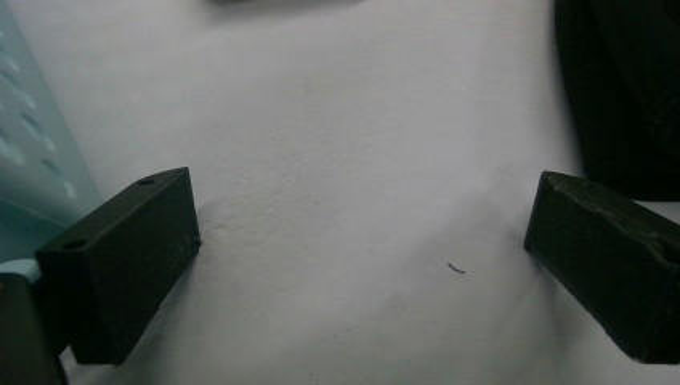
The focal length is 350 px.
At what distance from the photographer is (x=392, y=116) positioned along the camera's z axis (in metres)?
0.11

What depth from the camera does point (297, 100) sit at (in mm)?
116

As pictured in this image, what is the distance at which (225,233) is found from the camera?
9.7cm

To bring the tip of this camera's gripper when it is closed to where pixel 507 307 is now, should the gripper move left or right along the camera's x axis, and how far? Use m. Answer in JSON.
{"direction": "right", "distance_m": 0.034}

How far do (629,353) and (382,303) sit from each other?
5.0 cm

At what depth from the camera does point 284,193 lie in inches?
4.03

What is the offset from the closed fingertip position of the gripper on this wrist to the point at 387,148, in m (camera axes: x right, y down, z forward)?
(0.005, -0.016, -0.002)

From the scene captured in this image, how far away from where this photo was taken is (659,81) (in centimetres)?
9.4

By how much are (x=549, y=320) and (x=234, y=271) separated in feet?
0.27

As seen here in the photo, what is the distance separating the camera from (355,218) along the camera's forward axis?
0.327ft

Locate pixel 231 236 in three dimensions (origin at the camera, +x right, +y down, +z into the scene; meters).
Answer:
(-0.030, 0.012, 0.097)

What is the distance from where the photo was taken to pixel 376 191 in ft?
0.34

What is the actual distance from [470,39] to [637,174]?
71 millimetres

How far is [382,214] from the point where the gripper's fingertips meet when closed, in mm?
12

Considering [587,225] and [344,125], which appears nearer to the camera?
[587,225]

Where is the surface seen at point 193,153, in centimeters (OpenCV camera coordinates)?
(-4.5, -1.2, 10.7)

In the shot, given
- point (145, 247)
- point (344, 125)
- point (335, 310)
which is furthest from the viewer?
point (344, 125)

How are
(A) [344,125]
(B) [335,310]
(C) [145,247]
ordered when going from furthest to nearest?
1. (A) [344,125]
2. (B) [335,310]
3. (C) [145,247]

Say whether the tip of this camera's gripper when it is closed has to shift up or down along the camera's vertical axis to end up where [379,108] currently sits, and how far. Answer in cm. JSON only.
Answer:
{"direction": "up", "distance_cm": 3.0}

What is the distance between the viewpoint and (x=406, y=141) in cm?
11.1

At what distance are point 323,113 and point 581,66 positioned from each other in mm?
88

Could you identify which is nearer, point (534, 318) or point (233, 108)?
point (534, 318)

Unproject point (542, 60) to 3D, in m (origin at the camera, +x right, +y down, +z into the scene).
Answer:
(0.074, -0.049, 0.127)

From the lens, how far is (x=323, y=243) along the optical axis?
0.317ft

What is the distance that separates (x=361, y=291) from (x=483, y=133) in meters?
0.06

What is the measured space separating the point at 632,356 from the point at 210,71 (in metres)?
0.13
